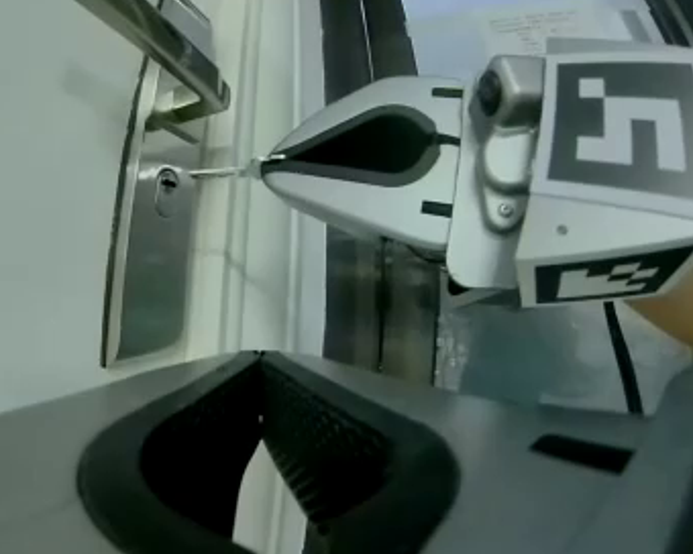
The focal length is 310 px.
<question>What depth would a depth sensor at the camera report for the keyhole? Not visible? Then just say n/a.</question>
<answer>In camera coordinates, the keyhole has a depth of 18.3 centimetres.</answer>
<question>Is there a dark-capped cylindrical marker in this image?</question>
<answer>no</answer>
